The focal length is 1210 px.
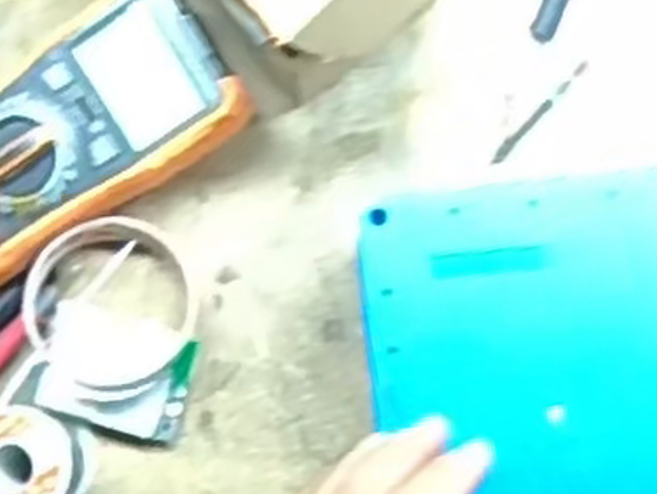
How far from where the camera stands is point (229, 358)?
1.938 feet

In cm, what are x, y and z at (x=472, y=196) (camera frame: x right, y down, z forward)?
(6.0, -2.1, 51.5)

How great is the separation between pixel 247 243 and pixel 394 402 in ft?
0.433

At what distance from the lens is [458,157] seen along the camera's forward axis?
0.596 metres

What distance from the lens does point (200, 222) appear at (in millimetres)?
597

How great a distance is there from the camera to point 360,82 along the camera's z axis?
0.604 meters

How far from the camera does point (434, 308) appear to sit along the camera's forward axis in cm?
50.9

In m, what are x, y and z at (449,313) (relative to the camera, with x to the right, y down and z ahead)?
(0.050, 0.028, 0.509)

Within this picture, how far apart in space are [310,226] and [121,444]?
0.141 metres

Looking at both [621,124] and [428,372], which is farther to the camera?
[621,124]

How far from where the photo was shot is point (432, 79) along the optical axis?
0.602 m

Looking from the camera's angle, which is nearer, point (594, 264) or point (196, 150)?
point (594, 264)

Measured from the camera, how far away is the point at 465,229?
514 millimetres

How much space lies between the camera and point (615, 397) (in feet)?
1.646

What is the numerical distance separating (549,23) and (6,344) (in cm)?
30.3

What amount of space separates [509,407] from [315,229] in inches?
5.60

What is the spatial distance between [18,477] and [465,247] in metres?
0.227

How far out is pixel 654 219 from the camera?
1.676ft

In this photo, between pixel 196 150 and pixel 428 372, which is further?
pixel 196 150

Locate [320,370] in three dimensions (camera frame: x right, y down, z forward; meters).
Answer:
(-0.004, 0.060, 0.586)

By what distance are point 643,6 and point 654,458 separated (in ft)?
0.731
